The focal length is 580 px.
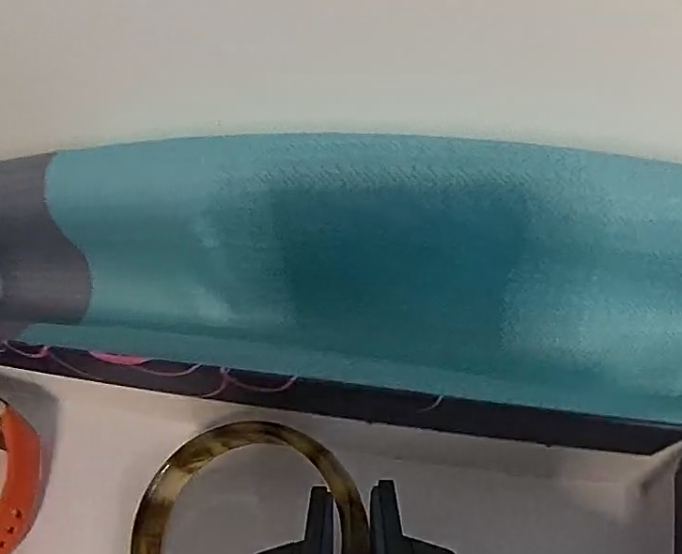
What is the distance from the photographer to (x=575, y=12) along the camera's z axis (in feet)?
0.415

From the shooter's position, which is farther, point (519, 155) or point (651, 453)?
point (519, 155)

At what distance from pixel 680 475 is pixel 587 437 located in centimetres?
2.3

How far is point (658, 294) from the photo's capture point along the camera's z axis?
0.153m

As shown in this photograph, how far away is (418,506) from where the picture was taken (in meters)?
0.128

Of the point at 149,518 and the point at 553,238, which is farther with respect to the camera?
the point at 553,238

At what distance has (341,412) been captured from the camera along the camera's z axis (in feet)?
0.424

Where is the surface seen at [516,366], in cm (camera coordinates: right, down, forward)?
(5.7, 2.8, 18.1)

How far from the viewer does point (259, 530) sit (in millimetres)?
133

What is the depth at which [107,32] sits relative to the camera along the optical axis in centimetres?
16.5

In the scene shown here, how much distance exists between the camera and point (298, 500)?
0.447 ft

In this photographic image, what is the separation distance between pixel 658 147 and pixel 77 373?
17.8 cm

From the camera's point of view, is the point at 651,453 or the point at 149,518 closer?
the point at 651,453

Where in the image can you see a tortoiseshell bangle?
[155,541]

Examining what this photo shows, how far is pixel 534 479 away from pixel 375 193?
0.293 feet

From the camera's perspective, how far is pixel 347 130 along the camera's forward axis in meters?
0.172

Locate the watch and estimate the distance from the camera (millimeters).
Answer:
(14, 494), 135 millimeters

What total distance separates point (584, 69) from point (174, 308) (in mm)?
164

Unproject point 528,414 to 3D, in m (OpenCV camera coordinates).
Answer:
(0.039, 0.028, 0.113)
